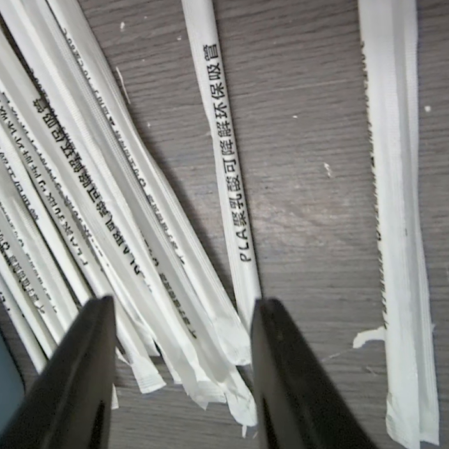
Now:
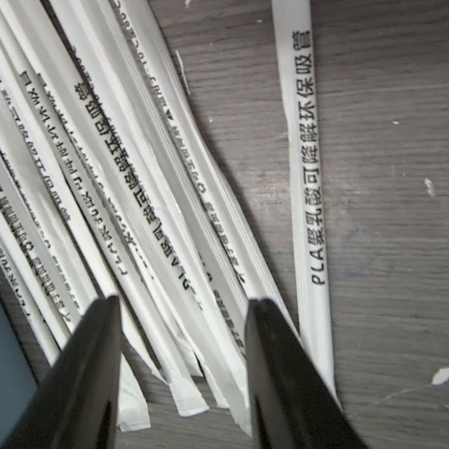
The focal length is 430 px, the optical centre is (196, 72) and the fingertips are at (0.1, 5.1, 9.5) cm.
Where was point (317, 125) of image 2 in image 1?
[231, 122]
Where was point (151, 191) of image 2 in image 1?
[101, 188]
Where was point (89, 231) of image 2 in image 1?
[54, 227]
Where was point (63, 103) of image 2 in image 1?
[24, 117]
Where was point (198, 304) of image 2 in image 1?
[148, 286]
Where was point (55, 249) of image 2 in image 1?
[28, 247]
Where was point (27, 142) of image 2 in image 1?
out of view
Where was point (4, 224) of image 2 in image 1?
out of view
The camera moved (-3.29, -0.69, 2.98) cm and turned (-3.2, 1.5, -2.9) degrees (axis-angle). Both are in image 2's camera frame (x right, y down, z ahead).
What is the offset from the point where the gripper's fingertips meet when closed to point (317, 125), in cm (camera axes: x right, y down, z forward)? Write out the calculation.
Same point in image 1: (231, 122)
Lens distortion: small
Corrected for the turn = (231, 122) rotated by (3.2, -1.5, 2.9) degrees = (218, 99)
Shift in x = 218 - 317 = -99 px
Pixels from centre = 218 - 196 = 22 px
Depth = (focal length * move right - pixels from centre * move ahead) / shift = (430 * (-3.29) - 22 * 2.98) / (-99) = (-1414.7 - 65.56) / (-99) = -1480.26 / (-99) = 15.0 cm
Right of the camera = (x - centre x) * depth / focal length = (317 - 196) * 15.0 / 430 = 4.2 cm
Down from the camera = (y - centre y) * depth / focal length = (125 - 72) * 15.0 / 430 = 1.8 cm
From the fingertips = (right, down, depth) - fingertips = (4.2, 1.8, 15.0) - (0.1, 5.1, 9.5) = (4.1, -3.3, 5.5) cm
Is that point where the fingertips would close? no
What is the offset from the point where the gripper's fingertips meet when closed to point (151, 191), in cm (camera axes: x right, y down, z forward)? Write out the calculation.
Same point in image 1: (101, 188)
Lens distortion: small
Corrected for the turn = (101, 188) rotated by (3.2, -1.5, 2.9) degrees = (85, 158)
Shift in x = 85 - 151 = -66 px
Pixels from centre = 85 - 196 = -111 px
Depth = (focal length * move right - pixels from centre * move ahead) / shift = (430 * (-3.29) - (-111) * 2.98) / (-66) = (-1414.7 - (-330.78)) / (-66) = -1083.92 / (-66) = 16.4 cm
Right of the camera ~ -1.7 cm
Down from the camera ~ 4.2 cm
From the fingertips = (right, down, depth) - fingertips = (-1.7, 4.2, 16.4) - (0.1, 5.1, 9.5) = (-1.8, -0.9, 6.9) cm
Is that point where the fingertips would close? no
